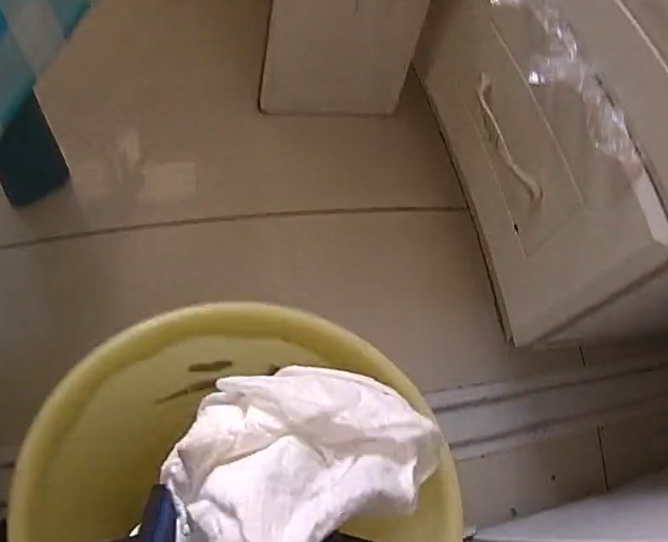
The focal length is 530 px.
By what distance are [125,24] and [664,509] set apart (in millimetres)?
831

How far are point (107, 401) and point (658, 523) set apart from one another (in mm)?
336

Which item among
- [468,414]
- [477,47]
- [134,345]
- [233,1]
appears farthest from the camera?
[233,1]

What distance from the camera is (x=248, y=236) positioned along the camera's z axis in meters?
0.57

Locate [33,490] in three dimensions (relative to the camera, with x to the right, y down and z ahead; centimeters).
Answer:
(-13.4, 9.6, 19.5)

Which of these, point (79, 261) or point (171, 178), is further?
point (171, 178)

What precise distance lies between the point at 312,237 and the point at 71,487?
394mm

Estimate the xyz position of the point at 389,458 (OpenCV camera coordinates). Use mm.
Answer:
(13, 41, 113)

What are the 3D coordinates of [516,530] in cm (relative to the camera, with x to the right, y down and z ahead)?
(16.1, 20.5, 38.5)

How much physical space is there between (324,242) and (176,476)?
488 mm

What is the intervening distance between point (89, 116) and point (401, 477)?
621mm

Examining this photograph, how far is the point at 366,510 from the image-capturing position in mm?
101

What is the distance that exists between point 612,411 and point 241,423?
0.63m

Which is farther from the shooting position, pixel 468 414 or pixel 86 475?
pixel 468 414

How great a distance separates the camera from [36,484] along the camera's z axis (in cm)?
19.7

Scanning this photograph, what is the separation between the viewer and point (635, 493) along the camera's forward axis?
0.43 m

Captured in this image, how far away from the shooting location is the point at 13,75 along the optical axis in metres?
0.35

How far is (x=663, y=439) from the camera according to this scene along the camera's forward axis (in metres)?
0.60

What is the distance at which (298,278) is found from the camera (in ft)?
1.83

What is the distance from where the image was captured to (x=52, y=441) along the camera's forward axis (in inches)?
8.17

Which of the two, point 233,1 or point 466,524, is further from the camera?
point 233,1

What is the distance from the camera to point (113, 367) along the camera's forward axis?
23.3 cm

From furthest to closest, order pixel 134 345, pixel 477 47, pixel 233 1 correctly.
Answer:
1. pixel 233 1
2. pixel 477 47
3. pixel 134 345
